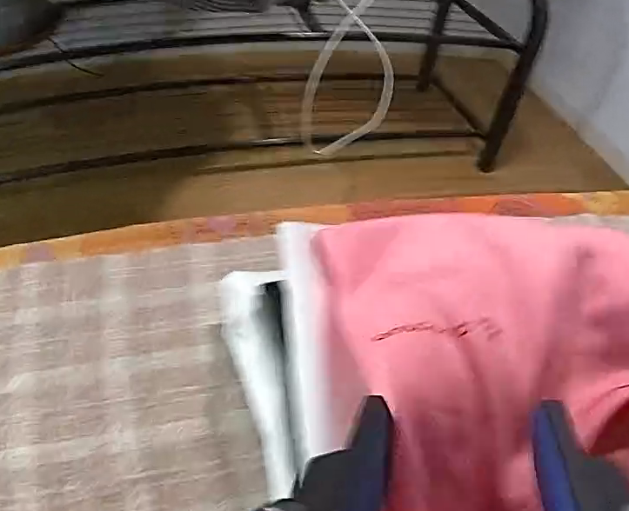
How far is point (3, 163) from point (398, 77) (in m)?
0.84

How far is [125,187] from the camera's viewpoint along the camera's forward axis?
0.81 m

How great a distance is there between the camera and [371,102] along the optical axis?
1.05 m

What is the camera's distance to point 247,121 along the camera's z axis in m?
0.96

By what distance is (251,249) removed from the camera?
273 millimetres

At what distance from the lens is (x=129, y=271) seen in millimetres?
256

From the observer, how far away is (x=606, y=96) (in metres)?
0.98

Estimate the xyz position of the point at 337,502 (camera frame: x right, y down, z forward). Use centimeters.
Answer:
(0.2, 4.1, 8.3)

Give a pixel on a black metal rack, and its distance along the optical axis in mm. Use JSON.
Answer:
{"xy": [505, 109], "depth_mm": 839}

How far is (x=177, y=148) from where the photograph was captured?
2.827 feet

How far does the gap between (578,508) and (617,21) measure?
116.7cm

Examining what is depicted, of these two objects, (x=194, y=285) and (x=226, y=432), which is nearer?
(x=226, y=432)

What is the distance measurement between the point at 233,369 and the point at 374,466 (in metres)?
0.14

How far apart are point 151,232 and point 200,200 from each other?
0.53 metres

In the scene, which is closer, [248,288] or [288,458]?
[288,458]

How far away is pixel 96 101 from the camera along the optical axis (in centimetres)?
95.4

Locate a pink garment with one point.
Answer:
[545, 338]

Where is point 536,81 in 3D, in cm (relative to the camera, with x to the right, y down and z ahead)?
(53.2, -44.8, 119.2)

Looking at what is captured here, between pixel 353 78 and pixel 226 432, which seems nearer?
pixel 226 432
